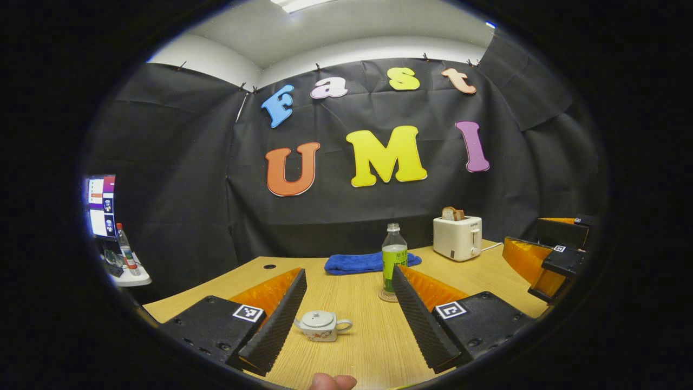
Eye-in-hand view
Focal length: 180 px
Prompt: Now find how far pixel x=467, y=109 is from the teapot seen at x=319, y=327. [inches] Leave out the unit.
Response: 43.0

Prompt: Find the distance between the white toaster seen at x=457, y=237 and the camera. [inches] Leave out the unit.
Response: 17.9

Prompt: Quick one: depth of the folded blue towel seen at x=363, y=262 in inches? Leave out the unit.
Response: 22.8

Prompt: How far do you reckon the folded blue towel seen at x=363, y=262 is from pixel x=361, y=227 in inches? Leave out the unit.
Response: 7.2

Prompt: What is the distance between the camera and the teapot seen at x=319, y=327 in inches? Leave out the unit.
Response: 7.3

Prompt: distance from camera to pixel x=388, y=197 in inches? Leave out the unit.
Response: 27.9

